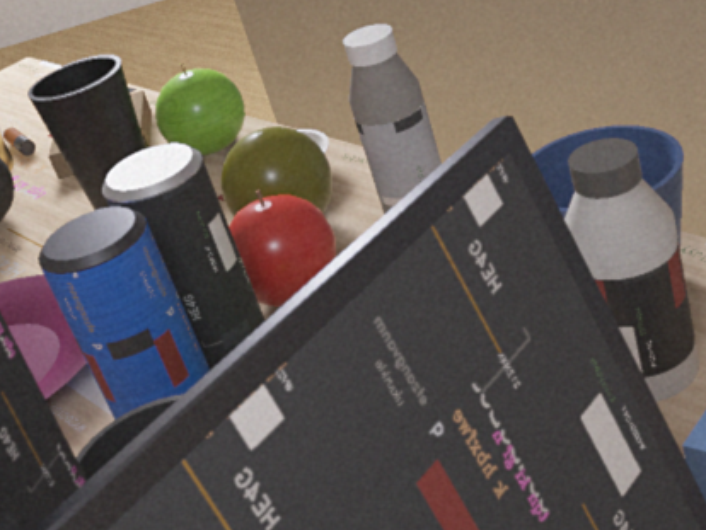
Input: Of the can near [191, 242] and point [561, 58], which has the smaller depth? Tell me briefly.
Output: The can near [191, 242] is in front.
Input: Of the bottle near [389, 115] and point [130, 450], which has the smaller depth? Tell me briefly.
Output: Point [130, 450] is in front.
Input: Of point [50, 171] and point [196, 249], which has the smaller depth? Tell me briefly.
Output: Point [196, 249] is in front.
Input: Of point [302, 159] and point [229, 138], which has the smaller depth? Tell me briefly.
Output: Point [302, 159] is in front.
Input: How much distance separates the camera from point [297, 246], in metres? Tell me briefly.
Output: Looks like 0.689 metres.
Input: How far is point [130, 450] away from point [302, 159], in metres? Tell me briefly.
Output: About 0.498 metres.
